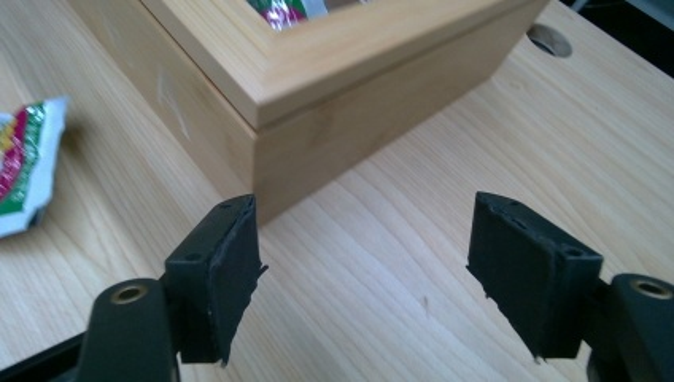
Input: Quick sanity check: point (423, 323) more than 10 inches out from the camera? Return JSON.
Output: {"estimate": false}
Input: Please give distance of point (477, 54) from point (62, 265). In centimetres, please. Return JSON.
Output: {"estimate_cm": 23.4}
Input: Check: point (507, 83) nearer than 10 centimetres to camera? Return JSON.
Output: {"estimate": false}
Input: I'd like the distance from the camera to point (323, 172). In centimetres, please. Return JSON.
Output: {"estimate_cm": 17.4}
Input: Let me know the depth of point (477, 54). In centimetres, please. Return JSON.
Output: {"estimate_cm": 20.3}
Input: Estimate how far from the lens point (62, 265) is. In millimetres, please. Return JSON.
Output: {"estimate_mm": 142}
